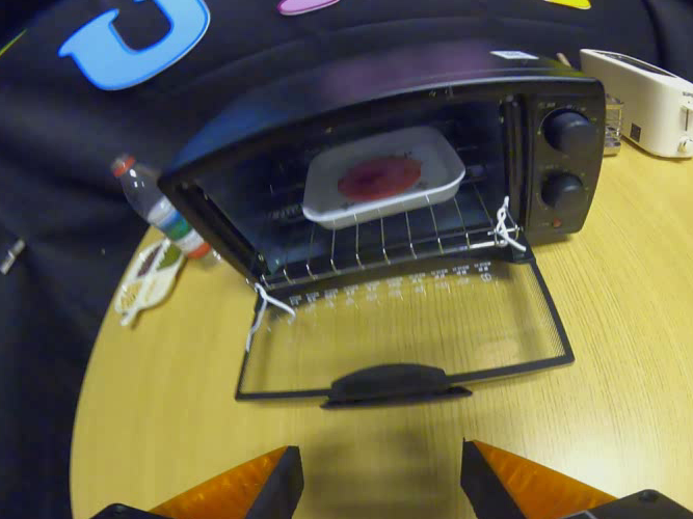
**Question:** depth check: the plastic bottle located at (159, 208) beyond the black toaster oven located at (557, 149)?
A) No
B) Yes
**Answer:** B

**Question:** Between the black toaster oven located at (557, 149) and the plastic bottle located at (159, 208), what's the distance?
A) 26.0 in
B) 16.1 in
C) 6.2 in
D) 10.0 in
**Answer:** B

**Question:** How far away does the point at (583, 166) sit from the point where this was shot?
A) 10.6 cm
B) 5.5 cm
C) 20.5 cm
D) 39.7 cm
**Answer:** C

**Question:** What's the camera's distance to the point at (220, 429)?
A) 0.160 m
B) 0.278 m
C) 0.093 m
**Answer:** B

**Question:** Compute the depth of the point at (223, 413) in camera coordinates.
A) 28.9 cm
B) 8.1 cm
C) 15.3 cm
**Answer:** A

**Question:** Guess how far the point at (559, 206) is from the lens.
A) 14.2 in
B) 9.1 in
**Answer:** B

